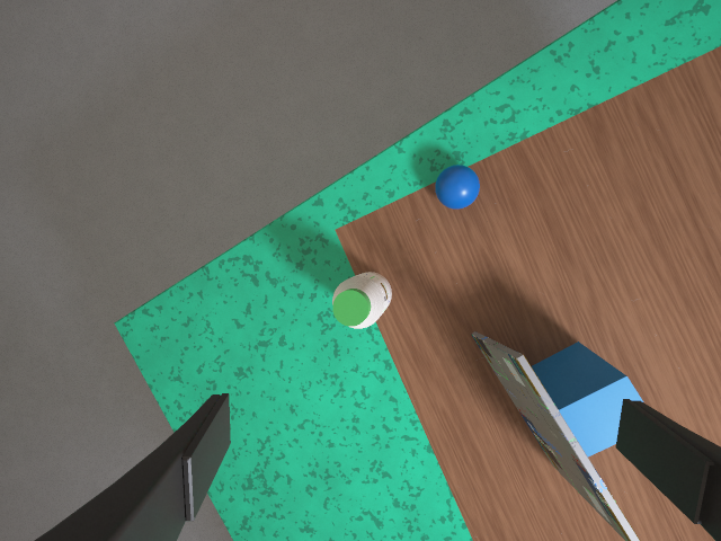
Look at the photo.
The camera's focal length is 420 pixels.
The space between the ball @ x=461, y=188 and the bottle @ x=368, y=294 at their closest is 93 mm.
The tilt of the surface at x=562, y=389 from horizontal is 90°.
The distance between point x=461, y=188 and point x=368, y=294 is 128 mm.
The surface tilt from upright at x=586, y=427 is 90°.
